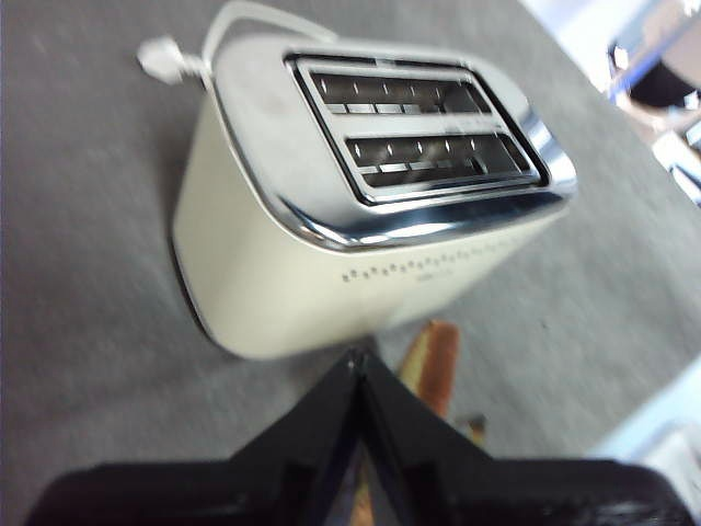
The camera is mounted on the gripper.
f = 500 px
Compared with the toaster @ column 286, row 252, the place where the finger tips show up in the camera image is lower.
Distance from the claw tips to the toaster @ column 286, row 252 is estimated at 13.5 centimeters.
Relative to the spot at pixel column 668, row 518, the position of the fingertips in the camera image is higher.
